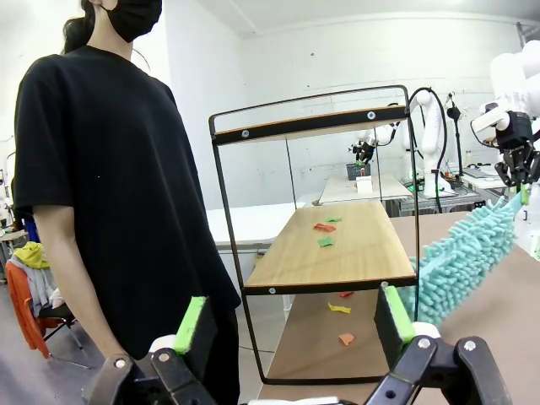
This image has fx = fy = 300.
1. What distance is the point at (326, 358) from the camera at? Report lengths in feet.
1.4 ft
2. How much more distant than the point at (46, 297) is the point at (366, 64)? Report lengths in feet.
5.5 ft
3. From the point at (289, 64), how far is the shelf located at (355, 253)? Report lengths in feet.
10.8 ft
4. Say which is more distant from the camera: the point at (199, 105) or the shelf located at (355, 253).
The point at (199, 105)
5. Work out how far the point at (408, 242) is from the camera's viewpoint. Report lengths in feet.
2.6 ft
